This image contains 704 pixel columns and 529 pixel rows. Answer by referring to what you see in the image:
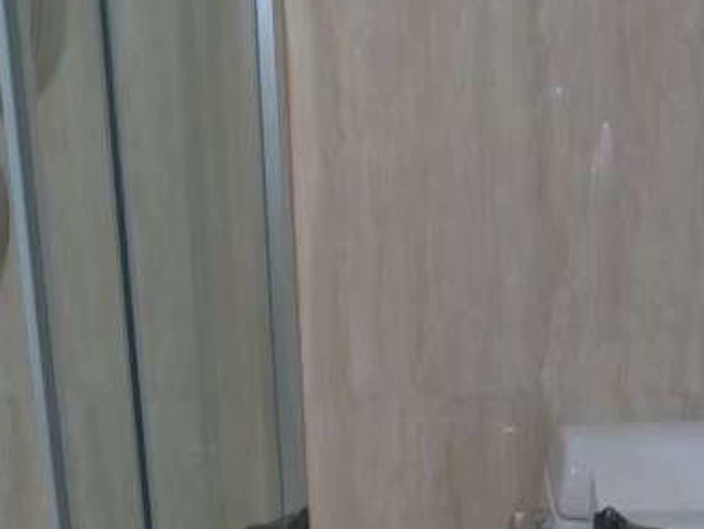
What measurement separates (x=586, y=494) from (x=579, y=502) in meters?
0.016

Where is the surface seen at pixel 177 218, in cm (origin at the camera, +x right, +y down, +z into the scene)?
(-17.6, -3.3, 64.7)

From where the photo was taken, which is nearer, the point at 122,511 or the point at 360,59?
the point at 122,511

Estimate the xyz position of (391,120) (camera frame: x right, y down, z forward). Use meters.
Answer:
(0.058, -0.154, 0.881)

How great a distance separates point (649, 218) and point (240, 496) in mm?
635

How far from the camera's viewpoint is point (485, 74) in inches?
33.61

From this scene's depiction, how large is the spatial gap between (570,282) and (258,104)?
0.481 metres

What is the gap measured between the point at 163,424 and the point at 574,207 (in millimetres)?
579

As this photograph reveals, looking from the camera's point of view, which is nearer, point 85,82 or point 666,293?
point 85,82

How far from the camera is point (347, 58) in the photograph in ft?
2.930

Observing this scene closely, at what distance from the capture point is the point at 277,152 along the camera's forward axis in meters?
0.875

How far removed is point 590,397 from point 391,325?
0.303 meters

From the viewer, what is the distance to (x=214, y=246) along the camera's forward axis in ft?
2.459

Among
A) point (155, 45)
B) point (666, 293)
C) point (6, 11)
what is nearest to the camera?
point (6, 11)

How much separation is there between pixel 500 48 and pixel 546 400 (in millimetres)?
384

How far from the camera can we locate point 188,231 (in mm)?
674

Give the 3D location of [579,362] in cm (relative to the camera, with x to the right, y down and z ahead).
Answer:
(32.9, 10.5, 83.0)

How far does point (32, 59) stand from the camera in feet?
1.598

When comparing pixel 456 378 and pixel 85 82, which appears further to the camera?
pixel 456 378

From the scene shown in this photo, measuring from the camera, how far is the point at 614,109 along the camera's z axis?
2.681 feet

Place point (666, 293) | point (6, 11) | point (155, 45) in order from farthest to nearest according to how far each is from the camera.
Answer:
point (666, 293), point (155, 45), point (6, 11)

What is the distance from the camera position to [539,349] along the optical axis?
2.755 ft

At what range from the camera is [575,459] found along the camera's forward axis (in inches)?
27.44
